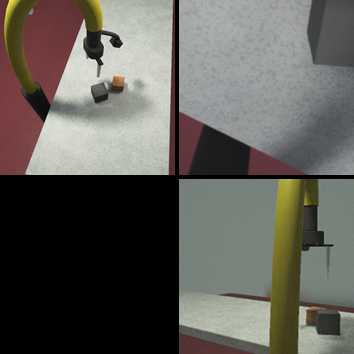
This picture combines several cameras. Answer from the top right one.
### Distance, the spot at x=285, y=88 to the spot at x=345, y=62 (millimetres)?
About 99 mm

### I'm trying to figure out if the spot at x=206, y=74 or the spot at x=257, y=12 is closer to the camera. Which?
The spot at x=257, y=12

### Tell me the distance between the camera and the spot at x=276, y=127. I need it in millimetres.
About 327 mm

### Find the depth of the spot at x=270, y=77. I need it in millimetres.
About 286 mm

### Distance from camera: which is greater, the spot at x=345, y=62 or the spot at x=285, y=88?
The spot at x=285, y=88

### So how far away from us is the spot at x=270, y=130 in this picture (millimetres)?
About 330 mm

